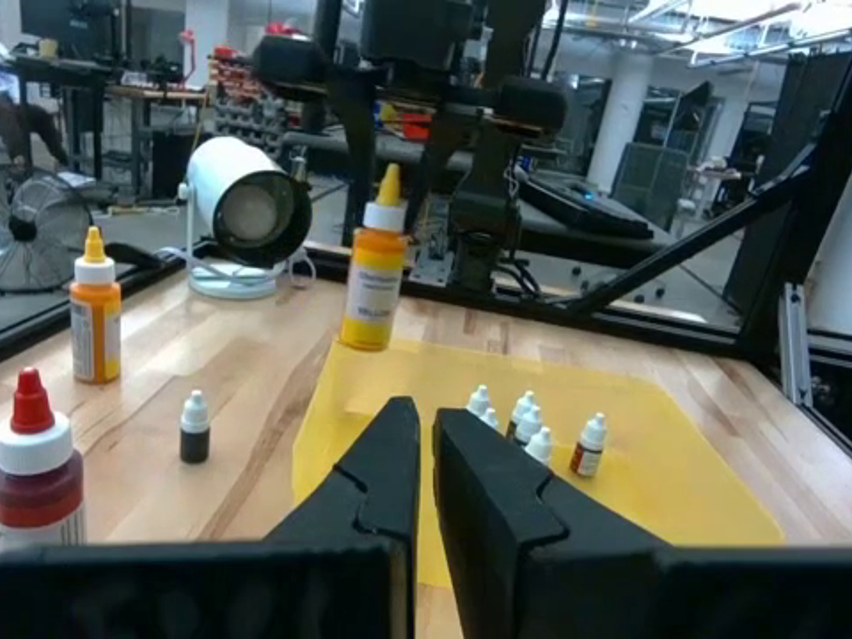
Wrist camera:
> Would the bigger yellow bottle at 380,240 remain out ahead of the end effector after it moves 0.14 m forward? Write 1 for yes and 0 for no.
1
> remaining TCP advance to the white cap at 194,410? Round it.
About 25 cm.
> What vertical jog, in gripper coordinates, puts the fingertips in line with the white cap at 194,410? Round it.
Down by 13 cm.
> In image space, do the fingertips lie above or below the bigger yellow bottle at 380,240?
Below.
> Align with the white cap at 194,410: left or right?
Left.
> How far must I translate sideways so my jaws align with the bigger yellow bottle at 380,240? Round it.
Left by 1 cm.
